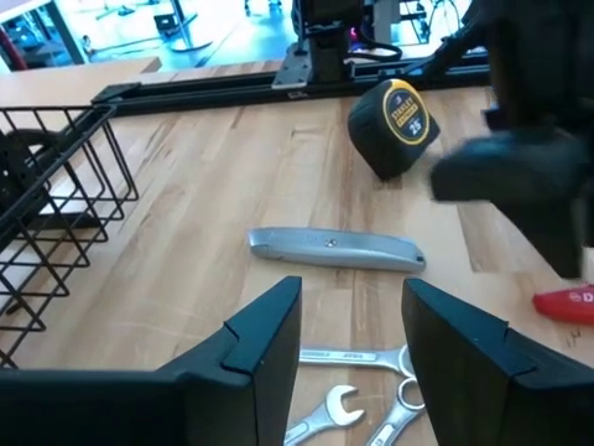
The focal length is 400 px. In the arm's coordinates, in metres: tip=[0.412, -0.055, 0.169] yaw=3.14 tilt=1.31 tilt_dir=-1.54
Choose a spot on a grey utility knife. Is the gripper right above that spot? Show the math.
Grey utility knife: pixel (337, 249)
Where the gripper would land: below the picture
Error right in the picture ≈ -0.009 m
Error up in the picture ≈ 0.170 m
Picture right, in the arm's axes = (cos(yaw), sin(yaw)) = (cos(3.14), sin(3.14)) = (-1.000, 0.002)
Picture up, in the arm's axes = (-sin(yaw), cos(yaw)) = (-0.002, -1.000)
Move = error right × picture right + error up × picture up = -0.009 × (-1.000, 0.002) + 0.170 × (-0.002, -1.000) = (0.009, -0.170) m
Goal = tip + move = (0.412, -0.055) + (0.009, -0.170) = (0.421, -0.225) m
Length of the move = √(0.009² + (-0.170)²) = 0.170 m
Lined up (within 0.02 m)? 0.170 ≥ 0.02, so no
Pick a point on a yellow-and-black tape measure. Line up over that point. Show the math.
Yellow-and-black tape measure: pixel (394, 126)
Where the gripper would land: below the picture
Error right in the picture ≈ 0.053 m
Error up in the picture ≈ 0.273 m
Picture right, in the arm's axes = (cos(yaw), sin(yaw)) = (cos(3.14), sin(3.14)) = (-1.000, 0.002)
Picture up, in the arm's axes = (-sin(yaw), cos(yaw)) = (-0.002, -1.000)
Move = error right × picture right + error up × picture up = 0.053 × (-1.000, 0.002) + 0.273 × (-0.002, -1.000) = (-0.054, -0.273) m
Goal = tip + move = (0.412, -0.055) + (-0.054, -0.273) = (0.358, -0.328) m
Length of the move = √((-0.054)² + (-0.273)²) = 0.278 m
Lined up already (within 0.02 m)? 0.278 ≥ 0.02, so no
